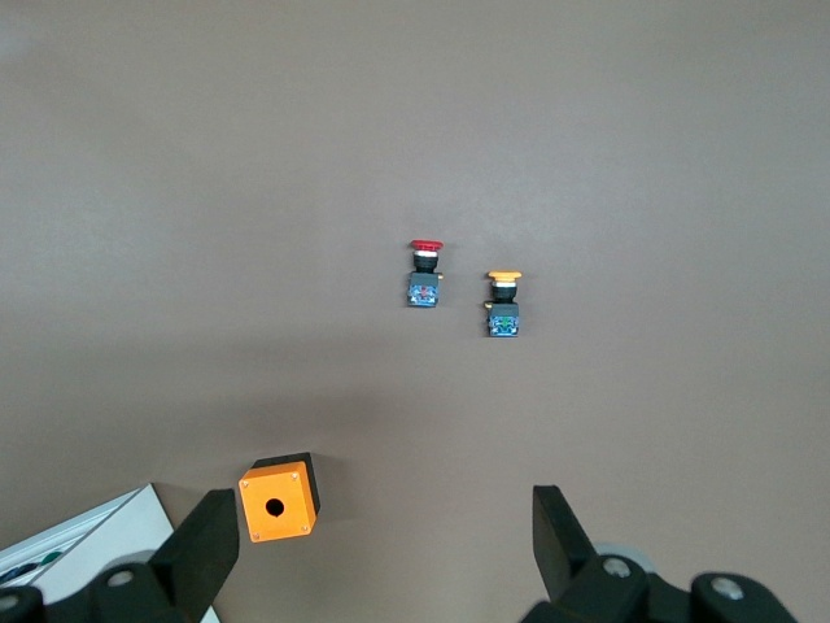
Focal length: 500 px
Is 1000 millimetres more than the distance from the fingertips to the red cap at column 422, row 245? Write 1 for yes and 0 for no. 1
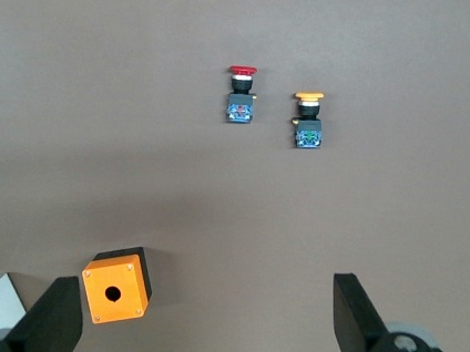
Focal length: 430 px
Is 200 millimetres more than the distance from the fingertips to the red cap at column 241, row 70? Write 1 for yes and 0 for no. 0
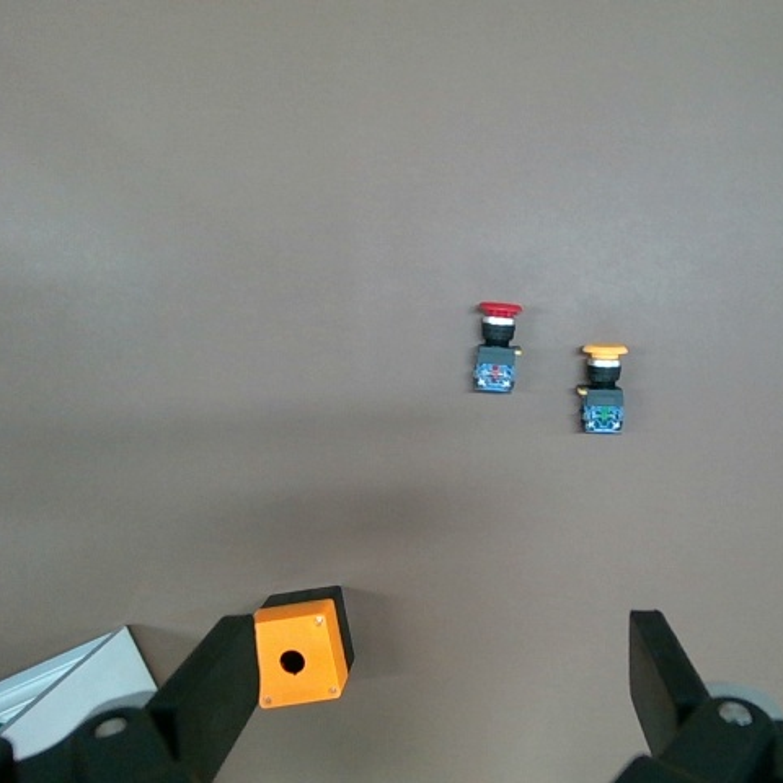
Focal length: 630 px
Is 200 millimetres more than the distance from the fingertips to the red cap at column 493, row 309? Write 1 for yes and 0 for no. 0
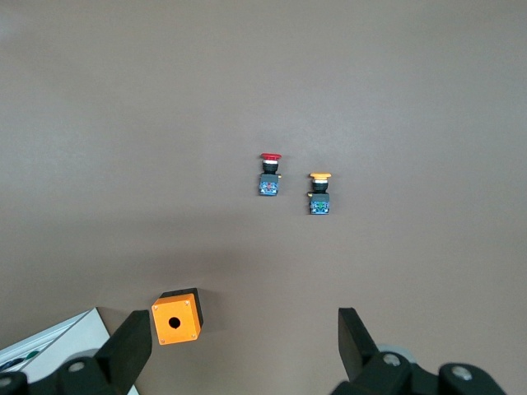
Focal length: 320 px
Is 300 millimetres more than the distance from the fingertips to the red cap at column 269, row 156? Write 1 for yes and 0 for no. 0
